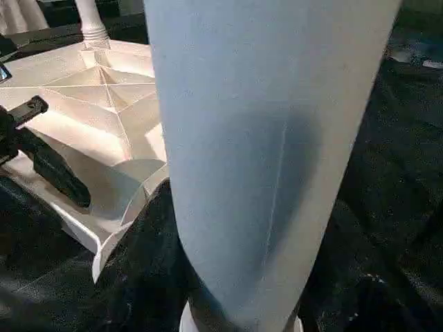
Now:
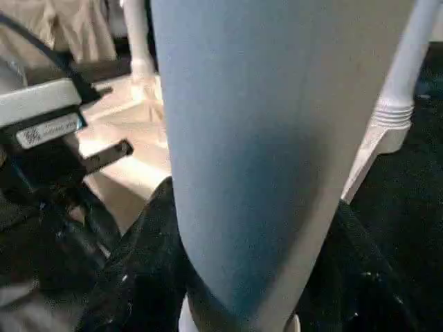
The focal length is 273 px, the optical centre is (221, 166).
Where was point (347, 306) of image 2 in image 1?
on the gripper
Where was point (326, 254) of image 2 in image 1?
on the gripper
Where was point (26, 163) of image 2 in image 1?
out of view
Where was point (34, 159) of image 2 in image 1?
out of view
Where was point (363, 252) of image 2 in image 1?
on the gripper
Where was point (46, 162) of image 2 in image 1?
out of view
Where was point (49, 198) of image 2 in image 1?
out of view
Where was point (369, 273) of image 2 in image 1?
on the gripper
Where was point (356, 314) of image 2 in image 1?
on the gripper
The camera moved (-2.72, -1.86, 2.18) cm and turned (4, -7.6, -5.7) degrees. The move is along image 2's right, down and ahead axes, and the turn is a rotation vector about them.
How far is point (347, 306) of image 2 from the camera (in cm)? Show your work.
Same point in image 1: it moves with the camera, so can't triangulate
Estimated depth ≈ 6.3 cm
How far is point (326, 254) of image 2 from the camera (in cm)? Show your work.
Same point in image 1: it moves with the camera, so can't triangulate
Estimated depth ≈ 7.1 cm
